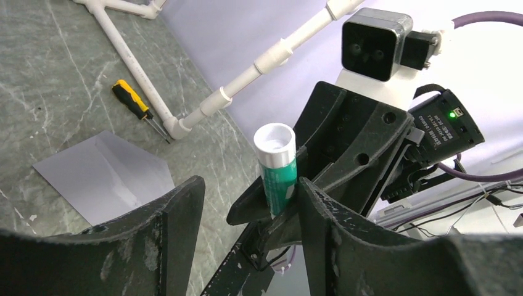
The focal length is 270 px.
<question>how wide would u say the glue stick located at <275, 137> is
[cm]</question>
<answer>1.8cm.</answer>
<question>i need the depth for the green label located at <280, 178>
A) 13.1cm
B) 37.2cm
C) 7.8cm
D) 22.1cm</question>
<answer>A)</answer>
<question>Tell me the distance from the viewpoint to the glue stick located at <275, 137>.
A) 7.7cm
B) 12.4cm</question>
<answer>B)</answer>
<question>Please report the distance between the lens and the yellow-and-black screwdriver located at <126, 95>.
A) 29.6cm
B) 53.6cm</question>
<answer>B)</answer>
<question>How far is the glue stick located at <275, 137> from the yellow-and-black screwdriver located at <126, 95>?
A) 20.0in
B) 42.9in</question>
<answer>A)</answer>
